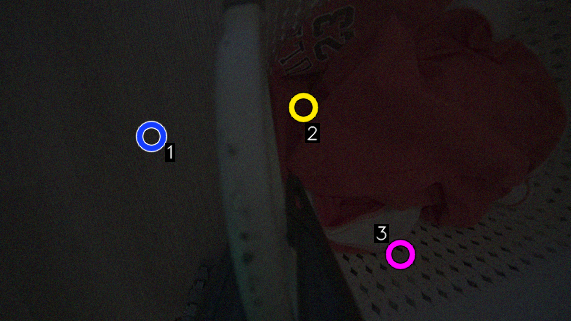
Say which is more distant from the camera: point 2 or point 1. point 1
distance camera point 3 roughly 0.172 meters
